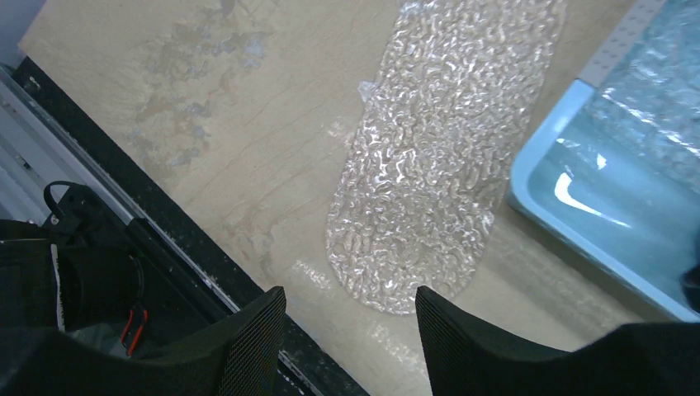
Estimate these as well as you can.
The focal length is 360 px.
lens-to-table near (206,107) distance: 12 inches.
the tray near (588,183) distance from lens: 10 inches.
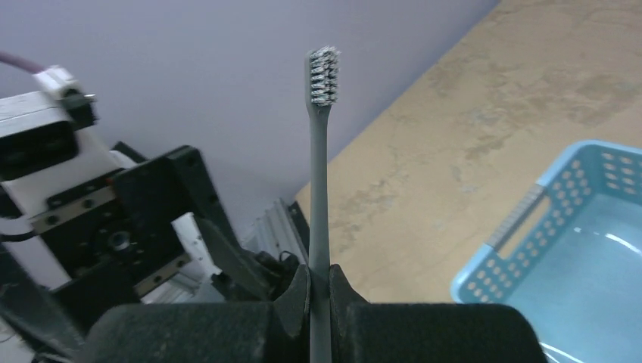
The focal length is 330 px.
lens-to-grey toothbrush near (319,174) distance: 5 inches.
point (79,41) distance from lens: 21 inches.
